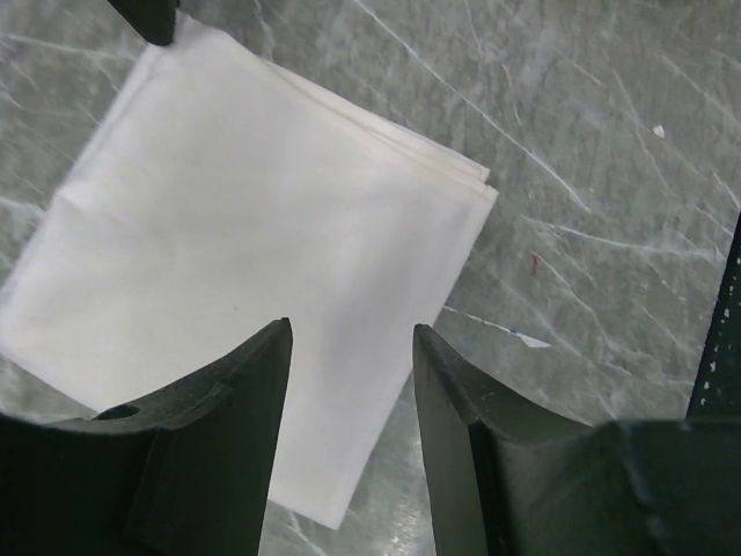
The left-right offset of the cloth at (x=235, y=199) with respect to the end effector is 8.3 cm left.
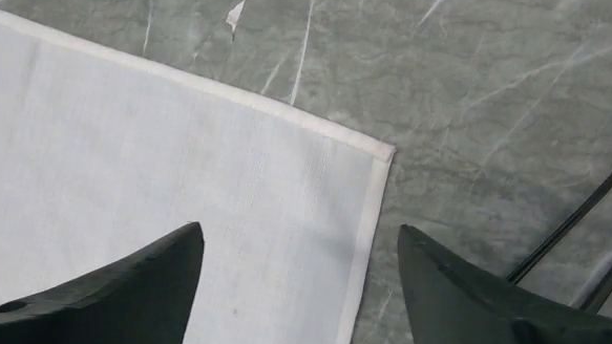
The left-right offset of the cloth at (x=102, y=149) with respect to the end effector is 12.7 cm left.
